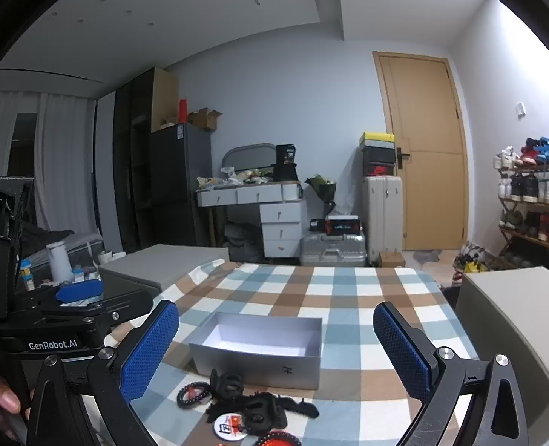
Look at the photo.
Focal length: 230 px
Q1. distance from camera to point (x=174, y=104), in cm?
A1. 243.3 centimeters

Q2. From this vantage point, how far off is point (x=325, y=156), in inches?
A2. 85.5 inches

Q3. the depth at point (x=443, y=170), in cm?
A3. 184.4 centimeters

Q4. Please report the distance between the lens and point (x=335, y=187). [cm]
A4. 201.9 centimeters

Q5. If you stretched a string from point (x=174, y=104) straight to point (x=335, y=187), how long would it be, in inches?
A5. 85.2 inches

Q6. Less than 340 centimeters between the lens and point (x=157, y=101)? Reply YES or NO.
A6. YES

